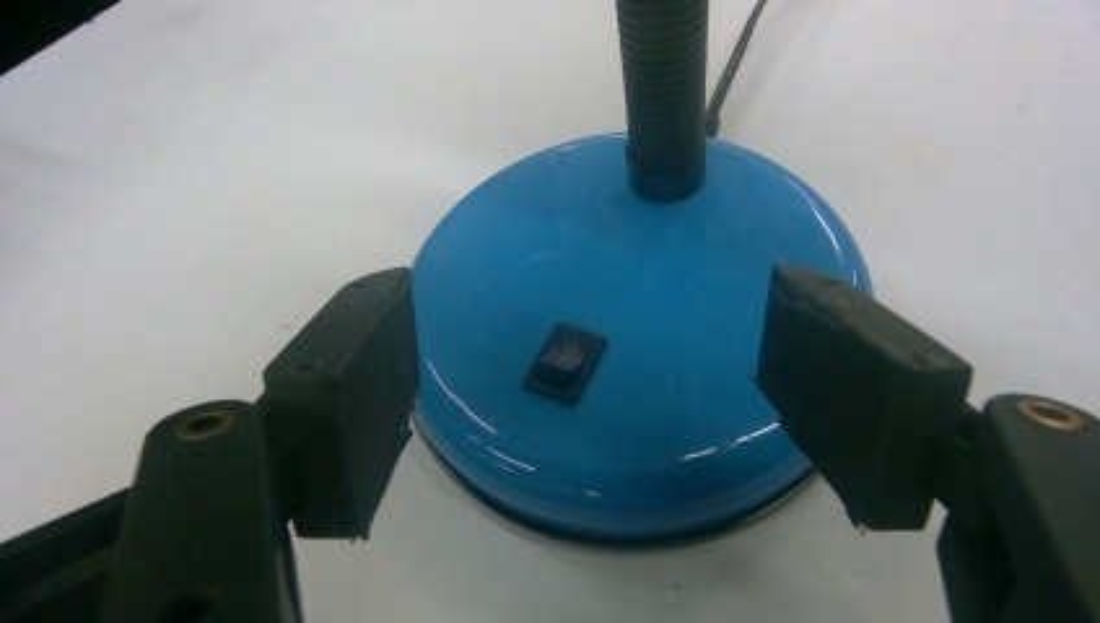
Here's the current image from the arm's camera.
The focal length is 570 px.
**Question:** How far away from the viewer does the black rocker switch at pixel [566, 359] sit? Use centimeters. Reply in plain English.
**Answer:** In camera coordinates, the black rocker switch at pixel [566, 359] has a depth of 14.5 centimeters.

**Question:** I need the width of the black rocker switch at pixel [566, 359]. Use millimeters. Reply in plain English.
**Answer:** The real-world width of the black rocker switch at pixel [566, 359] is close to 15 millimeters.

